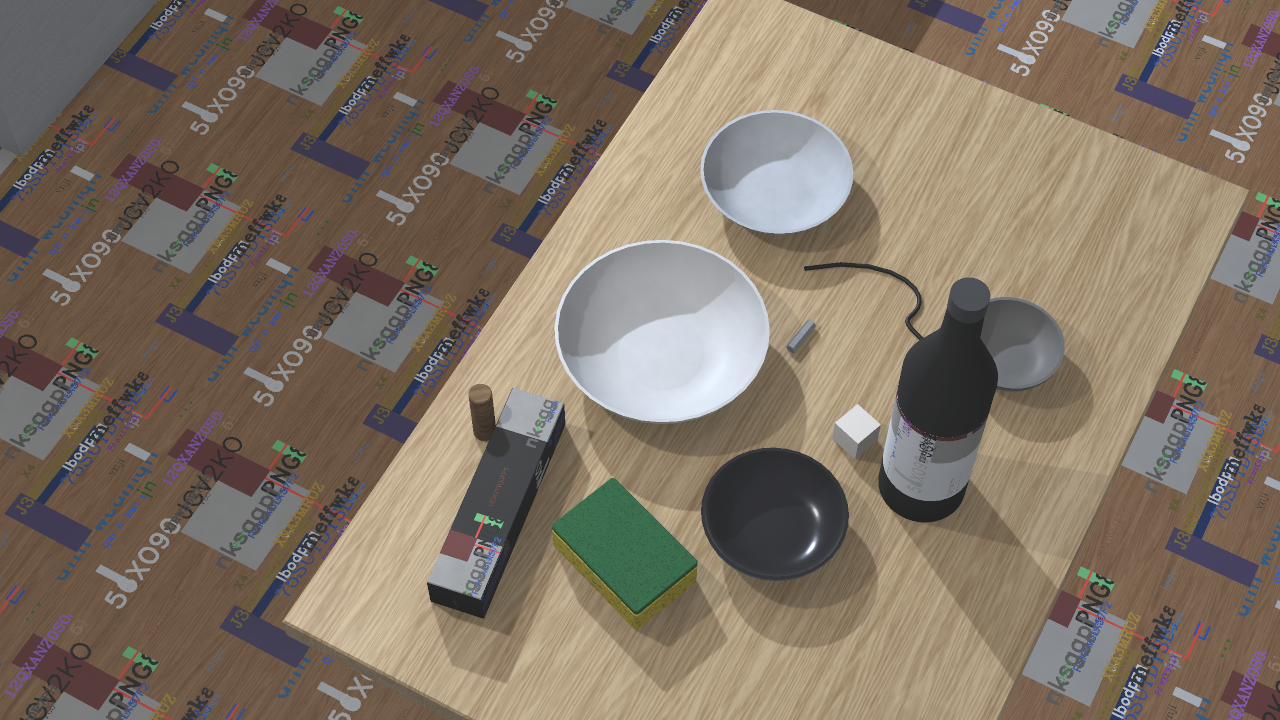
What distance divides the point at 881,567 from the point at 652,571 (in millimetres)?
199

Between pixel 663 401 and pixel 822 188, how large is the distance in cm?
27.6

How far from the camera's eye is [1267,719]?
2.56 meters

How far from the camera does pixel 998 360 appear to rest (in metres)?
1.86

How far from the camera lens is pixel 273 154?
300.0cm

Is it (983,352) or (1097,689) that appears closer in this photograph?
(983,352)

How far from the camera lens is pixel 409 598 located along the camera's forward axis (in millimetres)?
1746

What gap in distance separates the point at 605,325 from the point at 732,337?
115mm

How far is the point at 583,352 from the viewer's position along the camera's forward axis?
185.3 cm

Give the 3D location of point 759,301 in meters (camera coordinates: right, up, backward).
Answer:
(0.106, 0.052, -1.848)

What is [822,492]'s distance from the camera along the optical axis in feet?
5.84

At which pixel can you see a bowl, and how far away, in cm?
(774,514), 178.3 cm

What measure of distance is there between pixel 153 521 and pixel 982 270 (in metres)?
1.26

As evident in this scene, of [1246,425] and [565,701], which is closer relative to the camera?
[565,701]

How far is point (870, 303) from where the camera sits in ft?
6.24

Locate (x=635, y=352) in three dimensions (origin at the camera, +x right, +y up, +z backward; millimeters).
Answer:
(-4, 7, -1867)

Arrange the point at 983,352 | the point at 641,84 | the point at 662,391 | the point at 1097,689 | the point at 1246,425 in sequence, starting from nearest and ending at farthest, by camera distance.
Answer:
the point at 983,352, the point at 662,391, the point at 1097,689, the point at 1246,425, the point at 641,84

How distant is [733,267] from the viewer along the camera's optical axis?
6.121 ft
